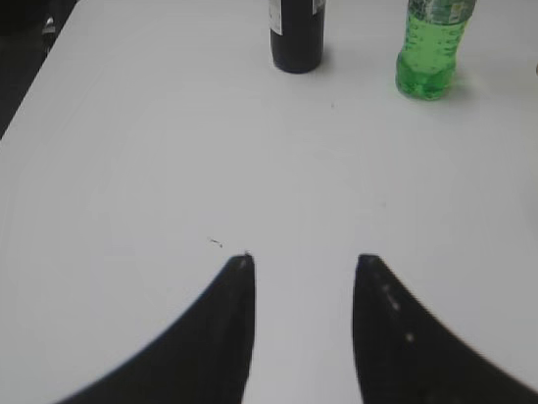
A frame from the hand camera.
| lateral gap from the jaws to the sprite near (x=436, y=26) (inches) | 5 to the right |
| the wine bottle near (x=296, y=0) vertical offset from gripper line, tool frame (inches) | 2 up |
| end effector to the wine bottle near (x=296, y=0) axial (inches) | 16 |
| axial distance tip to the sprite near (x=436, y=26) (inches) | 14 |
